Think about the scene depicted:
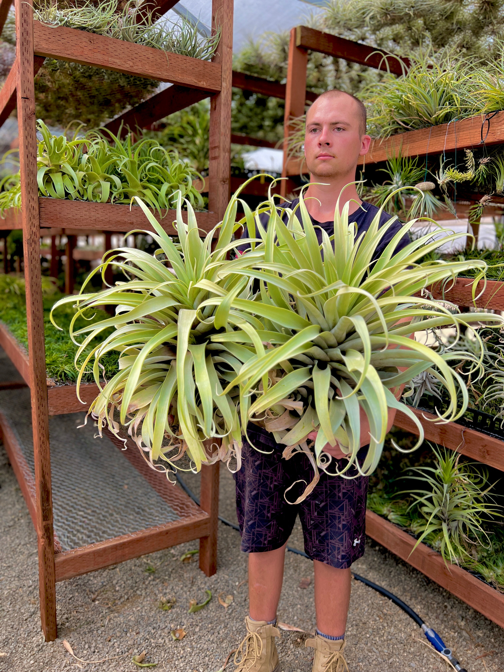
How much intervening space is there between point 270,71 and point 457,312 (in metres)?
2.38

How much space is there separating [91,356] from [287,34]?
239 centimetres

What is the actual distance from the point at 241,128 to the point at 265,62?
1.80 ft

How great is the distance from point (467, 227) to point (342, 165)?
88 centimetres

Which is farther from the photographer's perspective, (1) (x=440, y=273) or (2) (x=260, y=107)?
(2) (x=260, y=107)

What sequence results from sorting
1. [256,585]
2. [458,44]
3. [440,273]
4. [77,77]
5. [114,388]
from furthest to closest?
[458,44] → [77,77] → [256,585] → [114,388] → [440,273]

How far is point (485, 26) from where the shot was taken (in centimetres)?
208

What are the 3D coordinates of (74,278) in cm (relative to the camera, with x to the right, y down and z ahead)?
(-136, -44, 364)

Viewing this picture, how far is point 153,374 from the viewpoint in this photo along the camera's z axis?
108 centimetres

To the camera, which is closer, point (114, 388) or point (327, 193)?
point (114, 388)

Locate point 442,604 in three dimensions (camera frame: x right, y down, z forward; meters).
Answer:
(0.71, 1.01, 1.78)

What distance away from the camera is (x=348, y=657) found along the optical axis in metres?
1.52

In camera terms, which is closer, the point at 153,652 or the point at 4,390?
the point at 153,652

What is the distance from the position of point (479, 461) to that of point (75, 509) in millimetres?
1667

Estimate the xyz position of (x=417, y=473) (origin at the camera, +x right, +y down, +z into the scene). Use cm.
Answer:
(74, 61, 212)

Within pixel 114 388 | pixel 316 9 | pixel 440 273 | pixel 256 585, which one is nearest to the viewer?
pixel 440 273

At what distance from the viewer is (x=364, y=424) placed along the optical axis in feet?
3.41

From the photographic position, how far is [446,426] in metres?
1.61

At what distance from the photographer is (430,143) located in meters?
1.60

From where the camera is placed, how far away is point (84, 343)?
3.84ft

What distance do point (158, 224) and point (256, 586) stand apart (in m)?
1.06

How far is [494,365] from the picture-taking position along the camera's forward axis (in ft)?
5.88

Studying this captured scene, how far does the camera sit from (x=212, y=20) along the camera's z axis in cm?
159
